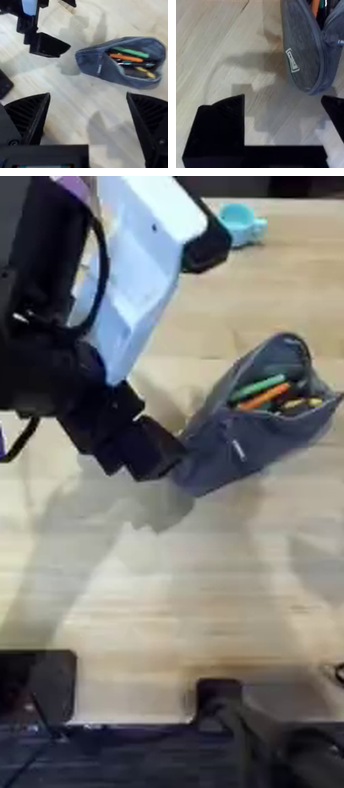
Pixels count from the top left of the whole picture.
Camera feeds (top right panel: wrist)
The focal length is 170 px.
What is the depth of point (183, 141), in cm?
33.6
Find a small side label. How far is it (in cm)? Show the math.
Position in the image: (292, 60)
Endpoints: (287, 49), (295, 71)
Size in pixels = √((295 - 287)² + (71 - 49)²) = 23 px
Actual size ≈ 3.9 cm
Distance from the camera = focal length × actual size / size in pixels = 170 × 3.9 / 23 = 28.8 cm
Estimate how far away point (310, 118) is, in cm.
30.7
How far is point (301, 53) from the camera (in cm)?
24.4
